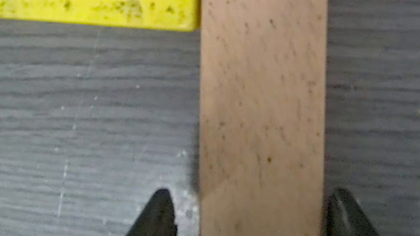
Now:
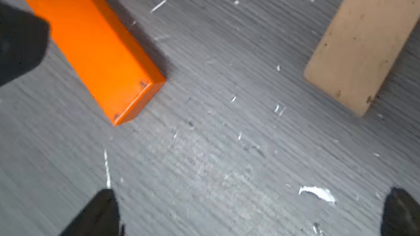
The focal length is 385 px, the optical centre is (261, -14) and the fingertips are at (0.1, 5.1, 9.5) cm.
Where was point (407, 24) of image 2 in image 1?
[309, 205]
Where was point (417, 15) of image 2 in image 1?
[319, 179]
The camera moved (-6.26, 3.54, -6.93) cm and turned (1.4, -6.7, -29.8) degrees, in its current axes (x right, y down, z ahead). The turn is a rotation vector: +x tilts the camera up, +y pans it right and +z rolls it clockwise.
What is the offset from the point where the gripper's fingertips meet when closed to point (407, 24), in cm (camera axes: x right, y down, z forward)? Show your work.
Match in image 1: (309, 205)
Lens distortion: small
With the camera's turn undone = (309, 205) rotated by (-1.4, 6.7, 29.8) degrees = (233, 224)
Disparity in y = 224 − 24 = 200 px
Pixels from centre = 224 − (-14) = 238 px
Depth = (focal length × move down − pixels from centre × move ahead) / disparity = (385 × 3.54 − 238 × (-6.93)) / 200 = (1362.9 − (-1649.34)) / 200 = 3012.24 / 200 = 15.1 cm
Right of the camera = (x − centre x) × depth / focal length = (407 − 261) × 15.1 / 385 = 5.7 cm
Down from the camera = (y − centre y) × depth / focal length = (24 − (-14)) × 15.1 / 385 = 1.5 cm
Offset = (right, down, depth) − fingertips = (5.7, 1.5, 15.1) − (0.1, 5.1, 9.5) = (5.6, -3.6, 5.6) cm
Between the fingers? no
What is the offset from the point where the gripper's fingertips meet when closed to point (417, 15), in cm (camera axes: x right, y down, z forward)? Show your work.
Match in image 1: (319, 179)
Lens distortion: small
With the camera's turn undone = (319, 179) rotated by (-1.4, 6.7, 29.8) degrees = (255, 207)
Disparity in y = 207 − 15 = 192 px
Pixels from centre = 207 − (-14) = 221 px
Depth = (focal length × move down − pixels from centre × move ahead) / disparity = (385 × 3.54 − 221 × (-6.93)) / 192 = (1362.9 − (-1531.53)) / 192 = 2894.43 / 192 = 15.1 cm
Right of the camera = (x − centre x) × depth / focal length = (417 − 261) × 15.1 / 385 = 6.1 cm
Down from the camera = (y − centre y) × depth / focal length = (15 − (-14)) × 15.1 / 385 = 1.1 cm
Offset = (right, down, depth) − fingertips = (6.1, 1.1, 15.1) − (0.1, 5.1, 9.5) = (6.0, -4.0, 5.6) cm
Between the fingers? no
